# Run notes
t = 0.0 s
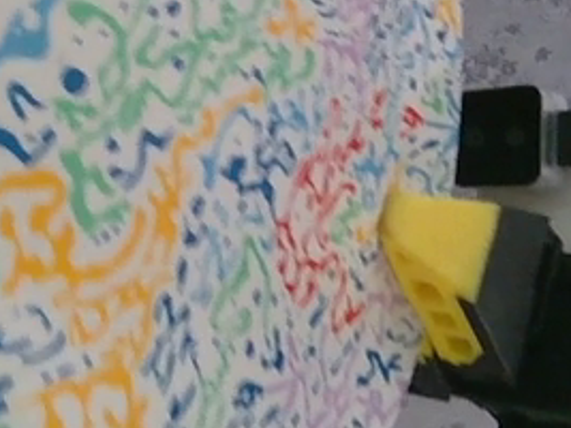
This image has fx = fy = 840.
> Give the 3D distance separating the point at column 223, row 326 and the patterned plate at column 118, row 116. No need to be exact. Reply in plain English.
~62 millimeters
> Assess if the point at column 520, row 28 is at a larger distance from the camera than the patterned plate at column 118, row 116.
yep
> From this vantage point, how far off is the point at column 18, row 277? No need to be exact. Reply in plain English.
I'd estimate 123 millimeters.
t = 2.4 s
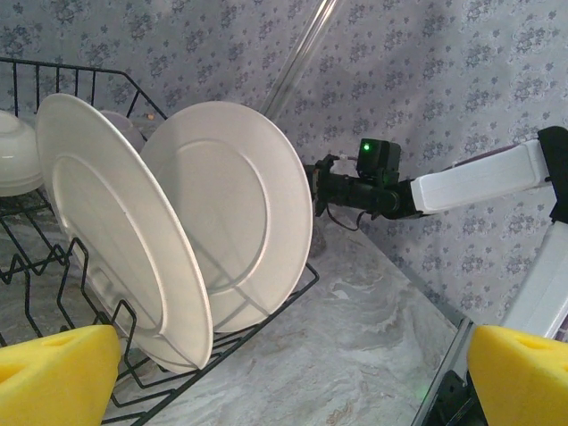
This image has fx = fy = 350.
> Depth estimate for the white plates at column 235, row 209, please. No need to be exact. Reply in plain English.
Close to 358 millimeters.
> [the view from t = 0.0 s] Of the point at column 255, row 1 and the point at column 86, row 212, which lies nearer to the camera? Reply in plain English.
The point at column 86, row 212, it seems.
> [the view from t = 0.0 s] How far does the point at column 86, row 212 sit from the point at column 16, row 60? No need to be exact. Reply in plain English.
That's roughly 30 millimeters.
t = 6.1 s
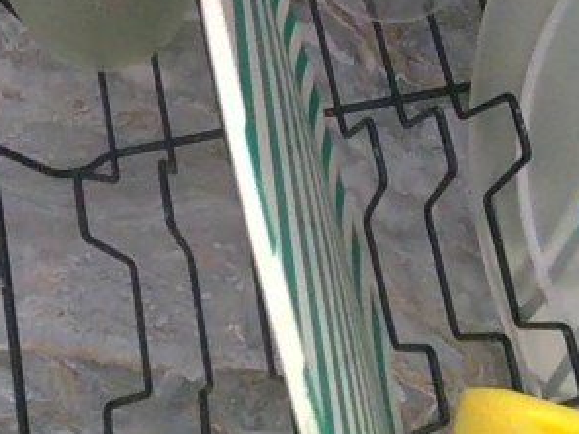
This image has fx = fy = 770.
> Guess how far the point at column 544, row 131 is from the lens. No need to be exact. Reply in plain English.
Its depth is about 287 millimeters.
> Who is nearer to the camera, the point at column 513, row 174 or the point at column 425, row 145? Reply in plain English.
The point at column 513, row 174.
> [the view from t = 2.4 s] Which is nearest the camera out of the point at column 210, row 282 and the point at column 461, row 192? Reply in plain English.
The point at column 210, row 282, it seems.
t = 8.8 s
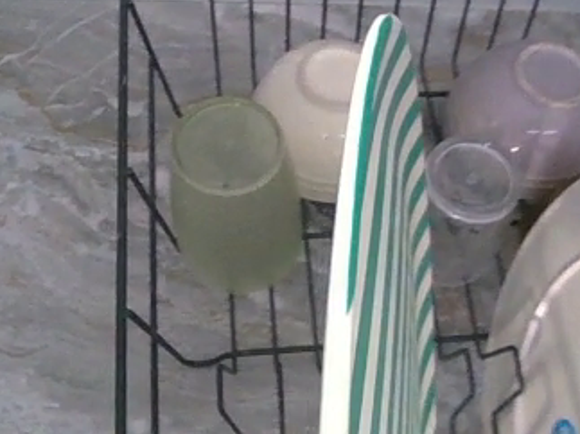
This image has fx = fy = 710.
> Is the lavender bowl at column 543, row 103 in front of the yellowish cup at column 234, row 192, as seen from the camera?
nope
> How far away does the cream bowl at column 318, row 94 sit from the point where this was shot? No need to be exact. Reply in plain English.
The camera is 439 millimeters from the cream bowl at column 318, row 94.
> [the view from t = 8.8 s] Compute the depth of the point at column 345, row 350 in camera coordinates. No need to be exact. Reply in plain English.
Maybe 77 millimeters.
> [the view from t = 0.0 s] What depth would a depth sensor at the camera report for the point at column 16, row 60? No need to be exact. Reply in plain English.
Looks like 117 millimeters.
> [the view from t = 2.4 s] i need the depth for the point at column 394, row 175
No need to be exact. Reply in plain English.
It's about 617 millimeters away.
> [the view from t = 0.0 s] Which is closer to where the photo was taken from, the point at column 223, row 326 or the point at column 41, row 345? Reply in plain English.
The point at column 41, row 345 is in front.
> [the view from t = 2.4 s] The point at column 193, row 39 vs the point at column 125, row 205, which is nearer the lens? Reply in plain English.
The point at column 125, row 205 is closer to the camera.
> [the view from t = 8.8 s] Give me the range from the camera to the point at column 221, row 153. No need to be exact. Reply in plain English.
Looks like 359 millimeters.
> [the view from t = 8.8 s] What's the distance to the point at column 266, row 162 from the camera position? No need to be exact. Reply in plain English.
It's 358 millimeters away.
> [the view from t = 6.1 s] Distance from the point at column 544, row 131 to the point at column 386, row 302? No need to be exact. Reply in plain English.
About 105 millimeters, straight-line.
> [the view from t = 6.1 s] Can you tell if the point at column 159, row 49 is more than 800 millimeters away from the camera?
nope
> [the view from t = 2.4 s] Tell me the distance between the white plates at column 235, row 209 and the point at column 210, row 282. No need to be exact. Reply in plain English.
About 85 millimeters.
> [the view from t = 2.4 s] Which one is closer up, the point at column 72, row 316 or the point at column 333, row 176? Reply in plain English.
Closer: the point at column 72, row 316
